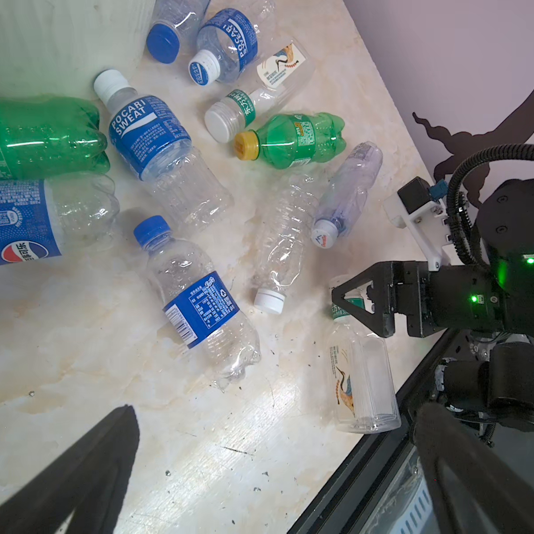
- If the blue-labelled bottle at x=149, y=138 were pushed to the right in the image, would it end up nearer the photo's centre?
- yes
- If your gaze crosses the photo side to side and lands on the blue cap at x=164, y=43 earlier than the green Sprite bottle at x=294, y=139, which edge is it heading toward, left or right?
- right
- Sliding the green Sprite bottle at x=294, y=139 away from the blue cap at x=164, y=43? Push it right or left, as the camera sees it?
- right
